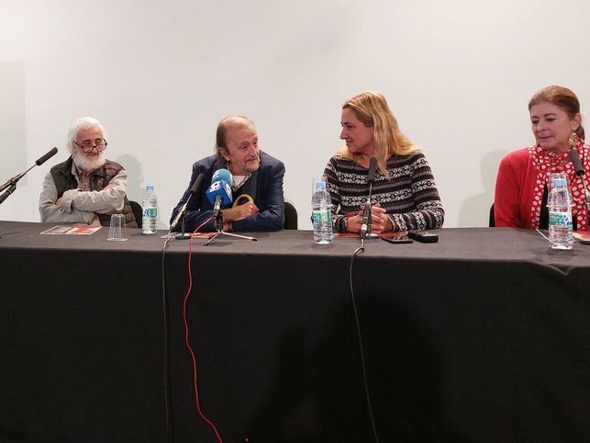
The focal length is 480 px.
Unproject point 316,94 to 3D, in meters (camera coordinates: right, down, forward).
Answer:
(0.14, -0.82, 3.08)

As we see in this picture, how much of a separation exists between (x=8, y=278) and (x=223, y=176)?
31.0 inches

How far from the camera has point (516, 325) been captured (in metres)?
1.19

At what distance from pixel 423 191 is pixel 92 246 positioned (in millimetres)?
1332

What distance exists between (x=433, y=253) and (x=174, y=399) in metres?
0.88

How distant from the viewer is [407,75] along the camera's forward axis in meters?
2.92

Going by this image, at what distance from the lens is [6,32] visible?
3.69 m

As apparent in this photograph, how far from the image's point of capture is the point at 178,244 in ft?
5.27

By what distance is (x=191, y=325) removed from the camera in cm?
143

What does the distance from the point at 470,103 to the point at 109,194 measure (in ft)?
7.00

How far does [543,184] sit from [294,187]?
5.19 ft

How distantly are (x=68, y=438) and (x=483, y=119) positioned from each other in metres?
2.60

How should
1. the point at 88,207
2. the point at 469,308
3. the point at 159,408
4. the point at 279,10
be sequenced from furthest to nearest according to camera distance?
the point at 279,10
the point at 88,207
the point at 159,408
the point at 469,308

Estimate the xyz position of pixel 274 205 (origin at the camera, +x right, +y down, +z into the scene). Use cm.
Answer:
(-9, -7, 223)

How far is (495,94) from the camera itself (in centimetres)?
281

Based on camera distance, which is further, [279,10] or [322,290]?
[279,10]

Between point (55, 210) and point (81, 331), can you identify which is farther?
point (55, 210)

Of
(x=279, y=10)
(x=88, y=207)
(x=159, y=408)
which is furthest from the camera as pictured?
(x=279, y=10)

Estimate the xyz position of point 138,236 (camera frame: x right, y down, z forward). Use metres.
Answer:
(-0.61, 0.06, 1.86)

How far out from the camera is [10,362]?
1.58m

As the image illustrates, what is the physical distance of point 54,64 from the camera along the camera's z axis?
11.8 feet

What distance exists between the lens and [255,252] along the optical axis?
140 centimetres

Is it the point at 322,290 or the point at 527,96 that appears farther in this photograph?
the point at 527,96
